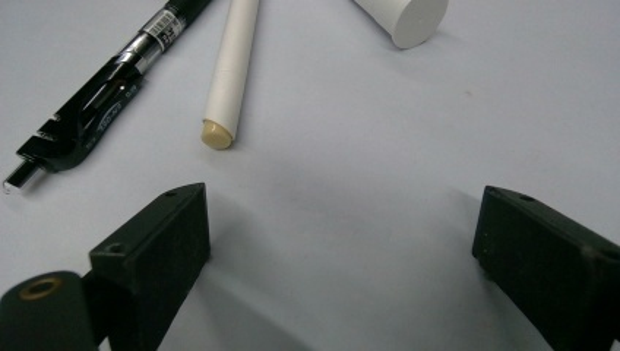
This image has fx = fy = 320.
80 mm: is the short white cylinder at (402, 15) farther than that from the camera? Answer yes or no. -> Yes.
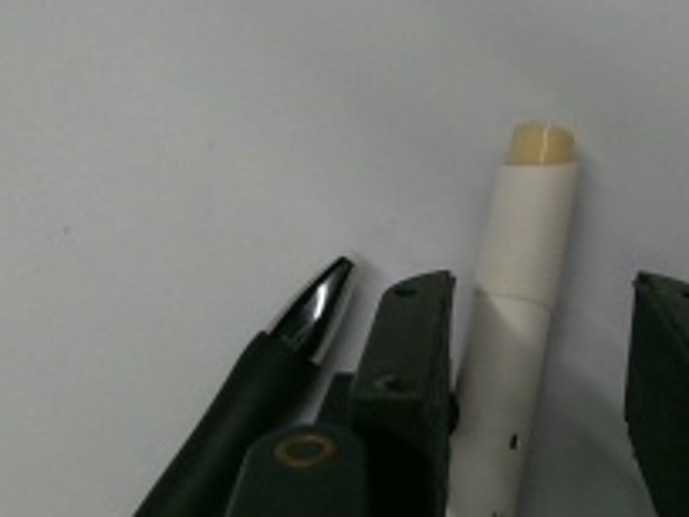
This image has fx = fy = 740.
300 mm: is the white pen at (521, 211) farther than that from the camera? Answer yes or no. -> No.
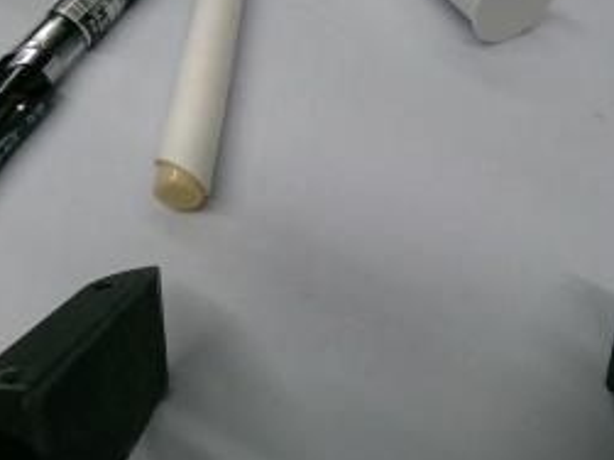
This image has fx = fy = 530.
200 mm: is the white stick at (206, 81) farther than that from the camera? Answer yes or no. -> No.
